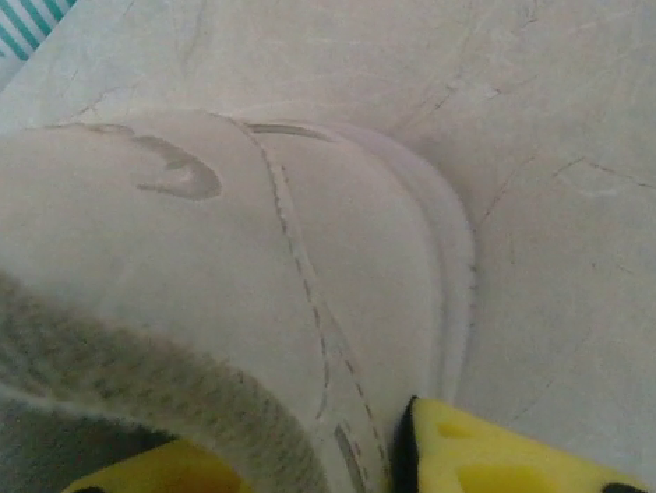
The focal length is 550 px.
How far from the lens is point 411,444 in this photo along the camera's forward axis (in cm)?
7.7

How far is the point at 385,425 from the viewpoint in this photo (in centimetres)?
8.3

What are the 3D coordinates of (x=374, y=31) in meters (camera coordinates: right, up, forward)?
(0.013, 0.060, 0.149)

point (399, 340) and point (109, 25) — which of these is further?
point (109, 25)

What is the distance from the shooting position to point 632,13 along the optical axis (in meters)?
0.11

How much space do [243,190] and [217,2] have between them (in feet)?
0.43

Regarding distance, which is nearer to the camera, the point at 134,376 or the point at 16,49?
the point at 134,376

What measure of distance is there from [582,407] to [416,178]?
0.07m

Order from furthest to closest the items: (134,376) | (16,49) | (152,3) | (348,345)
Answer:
(16,49) > (152,3) > (348,345) > (134,376)

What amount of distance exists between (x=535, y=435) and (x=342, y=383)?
0.269 feet

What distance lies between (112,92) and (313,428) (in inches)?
7.73

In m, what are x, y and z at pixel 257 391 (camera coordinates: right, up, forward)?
(-0.008, -0.016, 0.060)

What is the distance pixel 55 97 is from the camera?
0.25 metres

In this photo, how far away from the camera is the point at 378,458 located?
8.0 cm

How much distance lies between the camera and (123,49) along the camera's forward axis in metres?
0.21

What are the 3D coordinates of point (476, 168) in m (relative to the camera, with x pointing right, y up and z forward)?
(0.037, 0.020, 0.136)

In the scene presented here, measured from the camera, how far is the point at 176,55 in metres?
0.20

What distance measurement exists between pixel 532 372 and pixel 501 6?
0.292 ft

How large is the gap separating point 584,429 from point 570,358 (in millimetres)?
17

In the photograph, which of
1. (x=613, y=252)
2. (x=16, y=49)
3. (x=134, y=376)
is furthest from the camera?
(x=16, y=49)

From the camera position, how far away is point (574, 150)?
0.401 feet

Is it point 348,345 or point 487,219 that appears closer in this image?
point 348,345

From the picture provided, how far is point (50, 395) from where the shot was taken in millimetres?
51
